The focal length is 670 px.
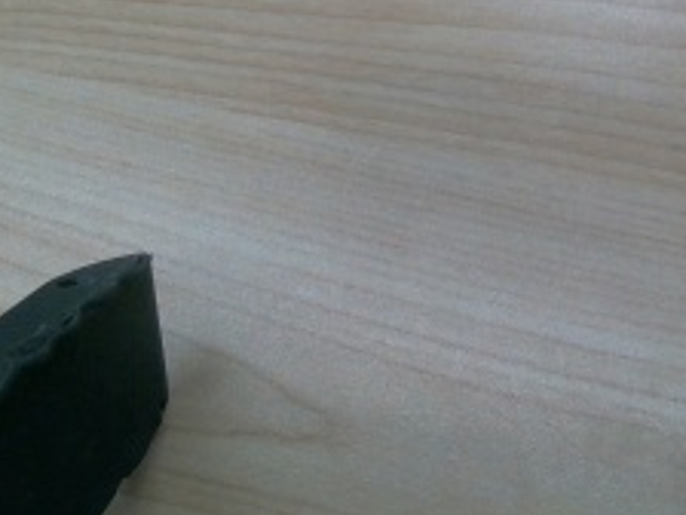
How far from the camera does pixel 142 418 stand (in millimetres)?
85

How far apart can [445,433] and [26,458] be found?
0.05 m

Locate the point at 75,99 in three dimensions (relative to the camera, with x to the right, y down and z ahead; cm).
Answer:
(-4.8, -2.9, 12.8)

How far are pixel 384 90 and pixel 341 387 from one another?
0.179 feet

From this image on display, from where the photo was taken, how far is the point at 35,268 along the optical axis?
0.373 feet

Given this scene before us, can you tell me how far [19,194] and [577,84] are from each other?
99 millimetres

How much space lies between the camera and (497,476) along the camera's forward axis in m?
0.09

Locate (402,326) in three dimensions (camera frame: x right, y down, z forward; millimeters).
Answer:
(9, 10, 102)

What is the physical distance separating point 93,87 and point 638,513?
116 mm

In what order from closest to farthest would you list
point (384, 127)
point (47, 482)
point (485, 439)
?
1. point (47, 482)
2. point (485, 439)
3. point (384, 127)

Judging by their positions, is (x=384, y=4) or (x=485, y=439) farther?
(x=384, y=4)

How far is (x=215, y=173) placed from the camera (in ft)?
0.39

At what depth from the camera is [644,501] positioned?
0.09 meters

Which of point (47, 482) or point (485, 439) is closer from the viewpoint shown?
point (47, 482)

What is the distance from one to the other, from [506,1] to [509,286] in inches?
2.38

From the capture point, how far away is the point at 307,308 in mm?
105

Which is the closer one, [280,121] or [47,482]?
[47,482]

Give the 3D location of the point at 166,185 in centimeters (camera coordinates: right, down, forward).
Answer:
(-2.9, -1.2, 11.7)

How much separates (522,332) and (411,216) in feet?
0.09

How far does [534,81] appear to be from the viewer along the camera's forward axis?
0.387 ft

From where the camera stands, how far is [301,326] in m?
0.10

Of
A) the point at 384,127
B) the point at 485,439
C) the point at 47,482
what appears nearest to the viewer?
the point at 47,482

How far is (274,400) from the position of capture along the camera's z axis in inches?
3.92
